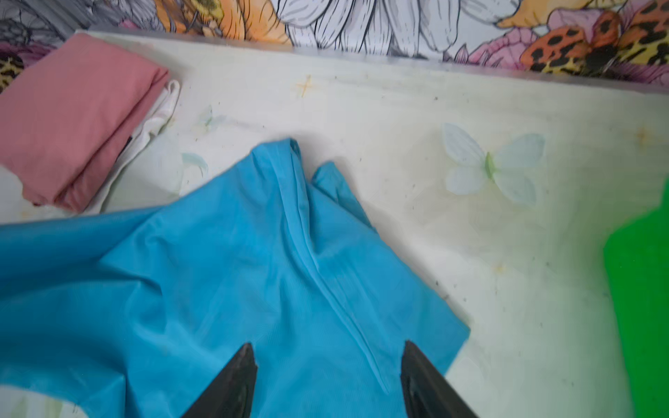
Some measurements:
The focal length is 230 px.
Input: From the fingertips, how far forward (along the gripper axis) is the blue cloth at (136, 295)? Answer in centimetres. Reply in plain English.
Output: The forward offset of the blue cloth at (136, 295) from the gripper's fingertips along the approach axis is 13.7 centimetres.
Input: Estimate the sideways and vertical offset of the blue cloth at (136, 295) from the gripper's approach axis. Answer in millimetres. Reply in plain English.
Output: To line the gripper up with the blue cloth at (136, 295) in its own frame, it should move 220 millimetres to the left and 103 millimetres down.
